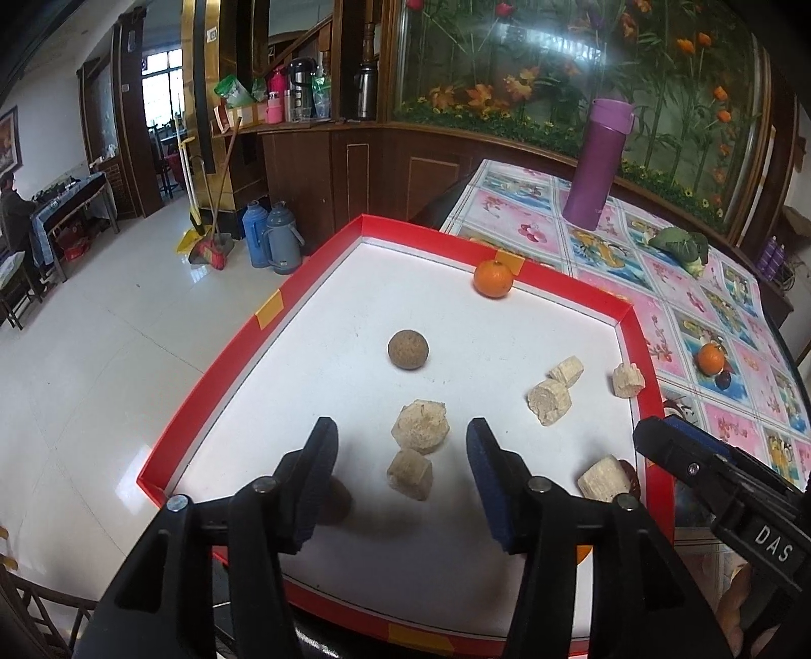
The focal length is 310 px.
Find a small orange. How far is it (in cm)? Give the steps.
Pixel: (494, 280)
Edge pixels: (474, 271), (511, 287)
Size in pixels = √((511 - 474)² + (287 - 271)²) = 40 px
Physical size ≈ 3.2 cm
Distance = focal length × physical size / size in pixels = 310 × 3.2 / 40 = 24.8 cm
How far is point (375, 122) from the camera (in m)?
1.18
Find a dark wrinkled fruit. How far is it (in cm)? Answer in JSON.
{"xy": [626, 465], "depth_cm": 13.9}
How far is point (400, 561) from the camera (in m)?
0.11
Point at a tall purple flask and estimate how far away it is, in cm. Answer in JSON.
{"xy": [609, 124], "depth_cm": 28.6}
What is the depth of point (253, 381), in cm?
16.9
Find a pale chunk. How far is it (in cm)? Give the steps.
Pixel: (420, 429)
Edge pixels: (397, 418), (447, 433)
Size in pixels = √((447 - 397)² + (433 - 418)²) = 52 px
Physical size ≈ 2.5 cm
Distance = focal length × physical size / size in pixels = 310 × 2.5 / 52 = 14.9 cm
